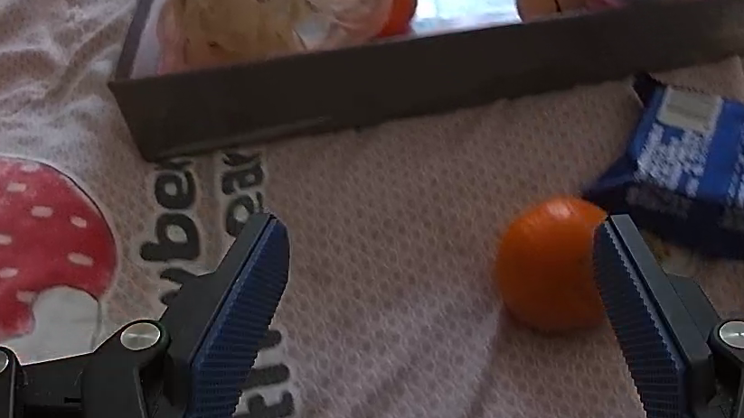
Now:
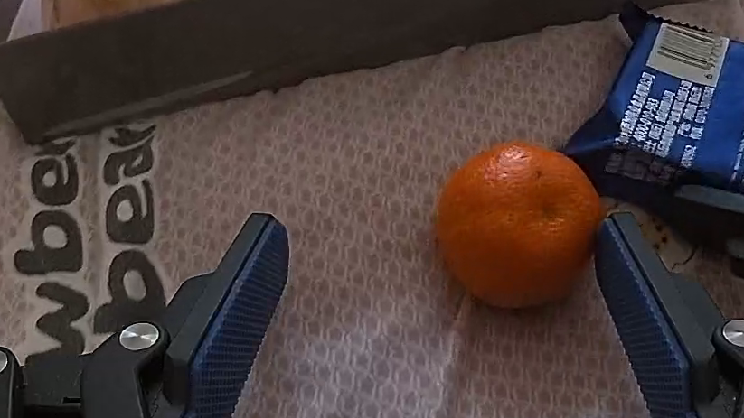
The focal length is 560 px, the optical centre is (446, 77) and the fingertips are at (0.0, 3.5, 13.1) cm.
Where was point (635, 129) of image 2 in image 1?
[649, 167]
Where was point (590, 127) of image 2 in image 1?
[612, 166]
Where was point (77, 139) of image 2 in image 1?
[192, 159]
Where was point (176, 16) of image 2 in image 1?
[285, 67]
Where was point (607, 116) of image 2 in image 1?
[625, 157]
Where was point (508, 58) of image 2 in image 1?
[545, 109]
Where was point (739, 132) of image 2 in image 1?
[731, 168]
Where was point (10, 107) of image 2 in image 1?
[135, 131]
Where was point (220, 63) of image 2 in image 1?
[313, 106]
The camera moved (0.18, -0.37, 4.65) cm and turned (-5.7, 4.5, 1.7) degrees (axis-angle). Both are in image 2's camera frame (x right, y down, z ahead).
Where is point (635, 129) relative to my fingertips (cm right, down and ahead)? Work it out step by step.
Match in image 1: (649, 167)
Lens distortion: too large to triangulate
Depth: about 13.8 cm
Right of the camera: about 4.9 cm
Down from the camera: about 1.3 cm
From the fingertips = (right, down, depth) - fingertips = (4.9, 1.3, 13.8) - (0.0, 3.5, 13.1) = (4.9, -2.2, 0.7) cm
Would the fingertips close on that exact spot? no
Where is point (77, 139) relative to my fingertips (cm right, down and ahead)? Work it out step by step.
Match in image 1: (192, 159)
Lens distortion: too large to triangulate
Depth: about 14.3 cm
Right of the camera: about -11.2 cm
Down from the camera: about 1.9 cm
From the fingertips = (right, down, depth) - fingertips = (-11.2, 1.9, 14.3) - (0.0, 3.5, 13.1) = (-11.2, -1.6, 1.2) cm
Would the fingertips close on that exact spot? no
